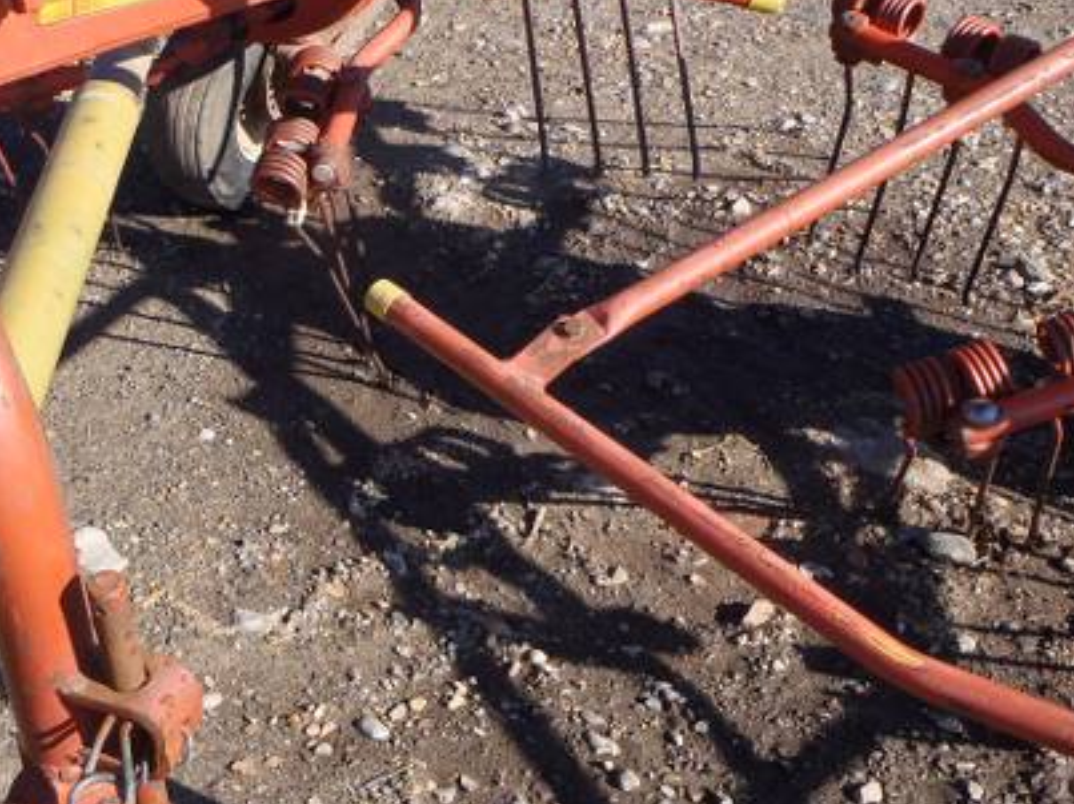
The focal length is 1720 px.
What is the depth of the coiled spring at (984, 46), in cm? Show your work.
Opposite edges: (951, 27), (1032, 60)
Actual size ≈ 10.4 cm
Size in the image = √((1032 - 951)² + (60 - 27)²) = 87 px
Distance from the camera = focal length · actual size / size in the image = 1720 · 10.4 / 87 = 205.6 cm
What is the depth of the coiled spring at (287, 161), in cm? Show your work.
Opposite edges: (298, 117), (284, 218)
Actual size ≈ 12.4 cm
Size in the image = √((298 - 284)² + (218 - 117)²) = 102 px
Distance from the camera = focal length · actual size / size in the image = 1720 · 12.4 / 102 = 209.1 cm
